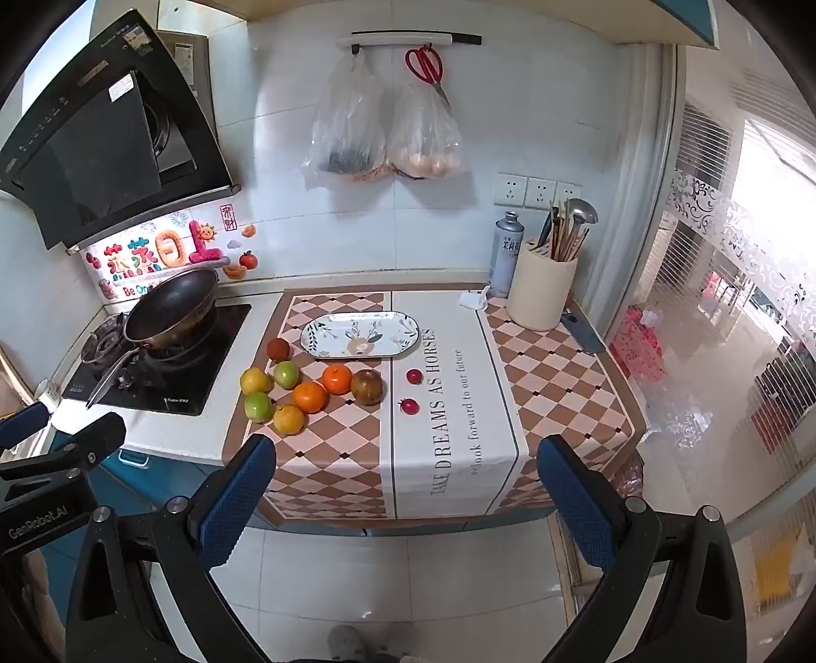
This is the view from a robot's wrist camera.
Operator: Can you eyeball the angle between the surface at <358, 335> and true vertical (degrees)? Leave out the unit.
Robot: 90
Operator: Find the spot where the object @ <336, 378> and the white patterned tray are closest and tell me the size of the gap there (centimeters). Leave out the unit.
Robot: 8
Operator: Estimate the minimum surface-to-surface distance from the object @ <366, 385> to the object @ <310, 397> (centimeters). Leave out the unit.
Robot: 6
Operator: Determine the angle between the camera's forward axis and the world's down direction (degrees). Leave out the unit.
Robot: 49
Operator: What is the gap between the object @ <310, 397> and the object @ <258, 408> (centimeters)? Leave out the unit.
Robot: 4
